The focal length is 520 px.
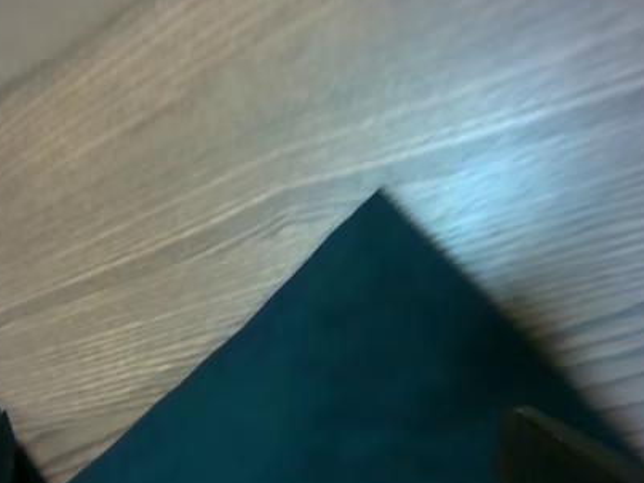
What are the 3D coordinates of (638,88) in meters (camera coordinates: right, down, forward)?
(0.136, -0.066, 0.244)

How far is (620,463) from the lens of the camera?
75 mm

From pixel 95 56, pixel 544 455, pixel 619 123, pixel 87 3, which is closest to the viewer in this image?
pixel 544 455

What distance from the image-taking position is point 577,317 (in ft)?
0.817

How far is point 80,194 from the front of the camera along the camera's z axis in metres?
0.339

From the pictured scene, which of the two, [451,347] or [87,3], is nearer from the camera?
[451,347]

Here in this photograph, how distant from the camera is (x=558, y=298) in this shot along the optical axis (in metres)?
0.251

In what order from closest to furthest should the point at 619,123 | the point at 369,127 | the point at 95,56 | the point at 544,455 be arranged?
the point at 544,455 → the point at 619,123 → the point at 369,127 → the point at 95,56

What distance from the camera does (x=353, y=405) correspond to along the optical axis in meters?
0.277

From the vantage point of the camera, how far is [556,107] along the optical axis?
25.3 cm

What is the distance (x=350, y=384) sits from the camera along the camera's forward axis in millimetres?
277

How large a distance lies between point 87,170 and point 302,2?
0.178m

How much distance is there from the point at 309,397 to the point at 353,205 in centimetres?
10.7

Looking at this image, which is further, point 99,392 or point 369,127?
point 99,392

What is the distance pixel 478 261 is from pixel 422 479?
111 mm

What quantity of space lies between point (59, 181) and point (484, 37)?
0.923 feet

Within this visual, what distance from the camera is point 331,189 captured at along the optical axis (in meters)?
0.285

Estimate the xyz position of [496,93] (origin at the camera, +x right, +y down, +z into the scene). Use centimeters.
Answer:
(8.2, -7.1, 26.1)

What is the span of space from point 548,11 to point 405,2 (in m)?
0.067

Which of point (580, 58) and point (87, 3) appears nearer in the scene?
point (580, 58)

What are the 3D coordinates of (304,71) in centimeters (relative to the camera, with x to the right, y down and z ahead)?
(-1.1, -9.5, 29.1)

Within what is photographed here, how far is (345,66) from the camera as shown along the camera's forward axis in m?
0.284

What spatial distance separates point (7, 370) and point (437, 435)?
305mm
